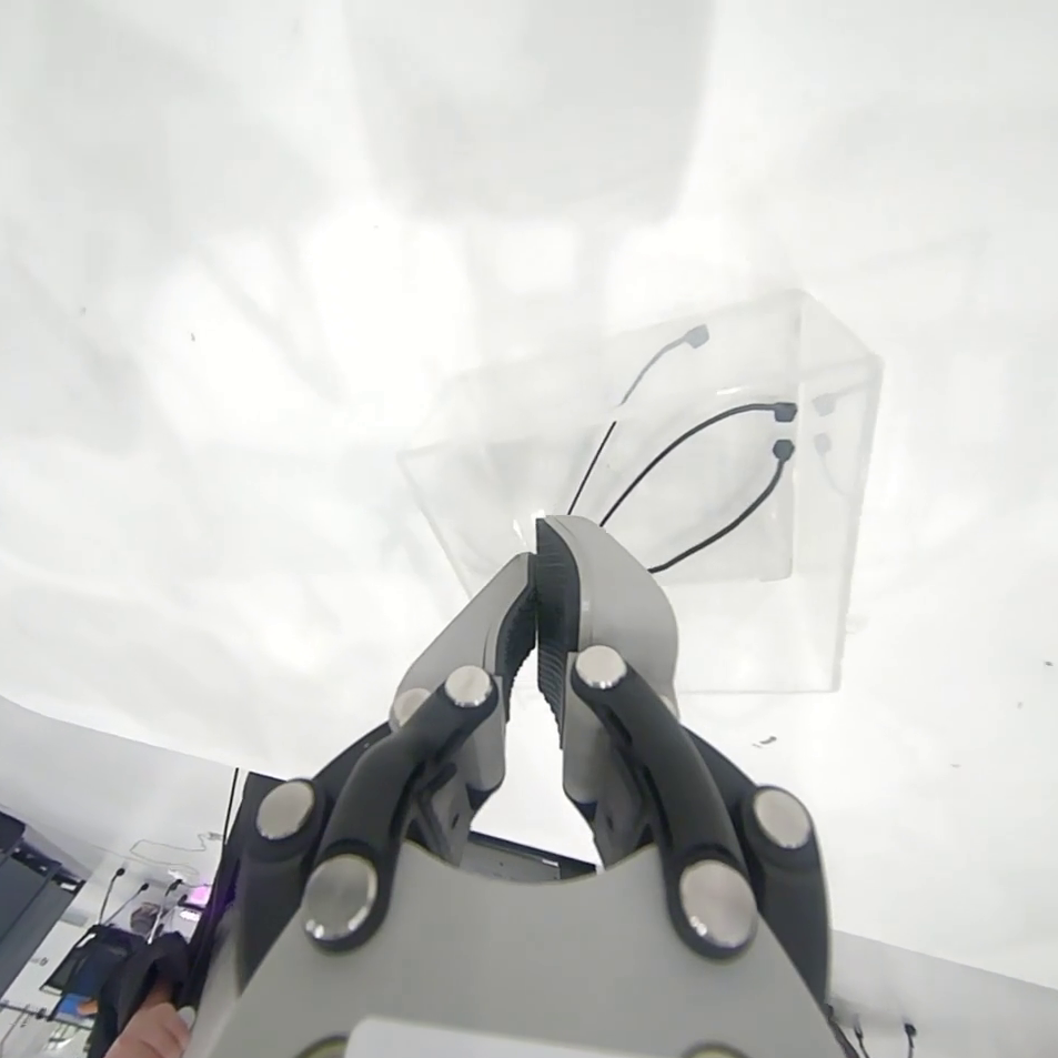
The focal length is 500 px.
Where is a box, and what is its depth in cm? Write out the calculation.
Position in the image: (503, 453)
Edges: (416, 495), (863, 490)
Size in pixels = sqrt((863 - 416)^2 + (495 - 490)^2) = 447 px
Actual size ≈ 13.5 cm
Distance = focal length * actual size / size in pixels = 500 * 13.5 / 447 = 15.1 cm
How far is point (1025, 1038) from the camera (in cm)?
243.2
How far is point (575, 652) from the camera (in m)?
0.087
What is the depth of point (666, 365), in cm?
12.6
